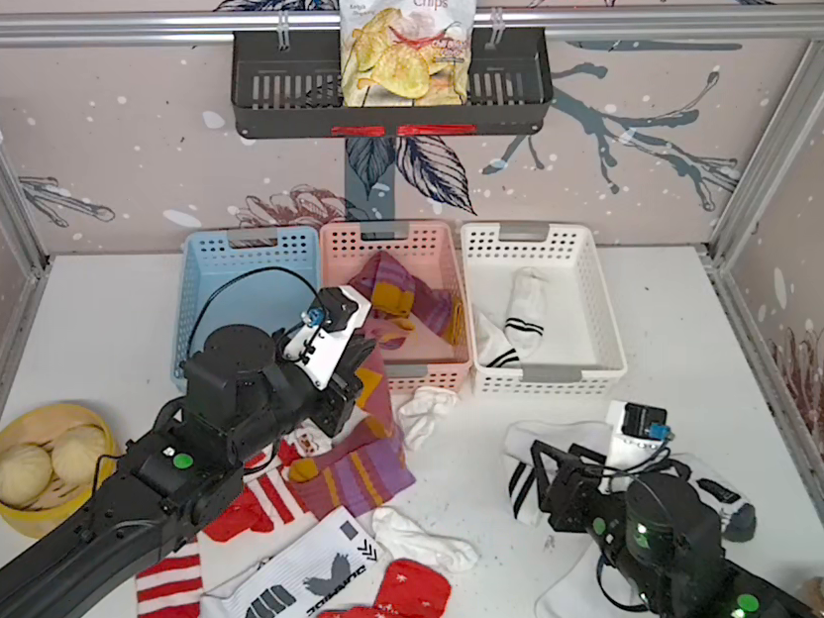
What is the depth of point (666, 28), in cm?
95.5
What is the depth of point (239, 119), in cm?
91.7
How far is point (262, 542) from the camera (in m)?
0.909
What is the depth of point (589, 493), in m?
0.692
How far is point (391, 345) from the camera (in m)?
1.098
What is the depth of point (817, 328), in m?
1.032
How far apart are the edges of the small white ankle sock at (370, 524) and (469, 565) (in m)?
0.127
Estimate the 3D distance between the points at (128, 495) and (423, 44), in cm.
62.4
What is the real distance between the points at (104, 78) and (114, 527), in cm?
75.0
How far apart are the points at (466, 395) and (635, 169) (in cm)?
48.6
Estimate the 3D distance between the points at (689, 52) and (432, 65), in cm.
41.4
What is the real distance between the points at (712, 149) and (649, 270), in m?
0.215
